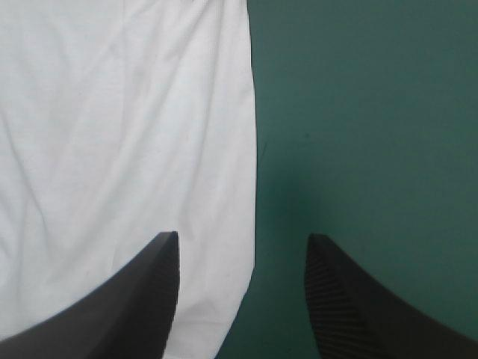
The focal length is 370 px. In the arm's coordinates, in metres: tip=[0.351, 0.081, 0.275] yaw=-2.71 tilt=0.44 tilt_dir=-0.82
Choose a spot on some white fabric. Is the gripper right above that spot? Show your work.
White fabric: at (128, 127)
Spot straight below the gripper: (272, 214)
Error right in the image ≈ -0.125 m
Error up in the image ≈ 0.073 m
Image right, in the arm's axes = (cos(yaw), sin(yaw)) = (cos(-2.71), sin(-2.71)) = (-0.908, -0.418)
Image up, in the arm's axes = (-sin(yaw), cos(yaw)) = (0.418, -0.908)
Move = error right × image right + error up × image up = -0.125 × (-0.908, -0.418) + 0.073 × (0.418, -0.908) = (0.144, -0.014) m
New position = tip + move = (0.351, 0.081) + (0.144, -0.014) = (0.495, 0.067) m
Length of the move = √(0.144² + (-0.014)²) = 0.145 m
Lined up (within 0.02 m)? 0.145 ≥ 0.02, so no
